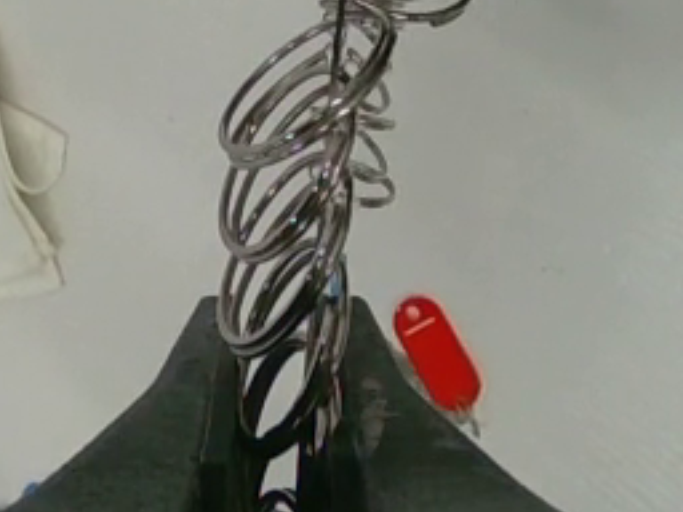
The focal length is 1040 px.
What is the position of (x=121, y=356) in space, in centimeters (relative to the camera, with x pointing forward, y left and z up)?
(51.6, 10.9, -4.9)

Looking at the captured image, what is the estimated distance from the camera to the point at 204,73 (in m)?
0.45

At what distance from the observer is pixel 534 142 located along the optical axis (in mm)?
382

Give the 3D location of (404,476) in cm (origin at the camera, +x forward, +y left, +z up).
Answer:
(8.4, -0.5, -1.7)

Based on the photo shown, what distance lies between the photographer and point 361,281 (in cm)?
43.5

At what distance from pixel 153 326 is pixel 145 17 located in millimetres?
147

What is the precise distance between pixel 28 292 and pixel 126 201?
3.48 inches

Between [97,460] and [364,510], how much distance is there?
2.5 centimetres

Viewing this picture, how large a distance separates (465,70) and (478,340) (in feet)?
0.34

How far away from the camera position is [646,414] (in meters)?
0.39

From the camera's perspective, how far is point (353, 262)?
1.426 ft

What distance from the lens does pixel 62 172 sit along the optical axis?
0.51 metres

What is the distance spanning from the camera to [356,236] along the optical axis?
0.43 metres

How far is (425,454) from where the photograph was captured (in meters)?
0.09

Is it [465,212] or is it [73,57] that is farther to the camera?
[73,57]

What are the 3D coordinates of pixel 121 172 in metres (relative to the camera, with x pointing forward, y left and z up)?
(0.488, 0.104, 0.040)

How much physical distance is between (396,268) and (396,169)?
41mm

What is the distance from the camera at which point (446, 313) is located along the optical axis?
41.8 centimetres

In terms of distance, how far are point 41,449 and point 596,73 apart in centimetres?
36.1
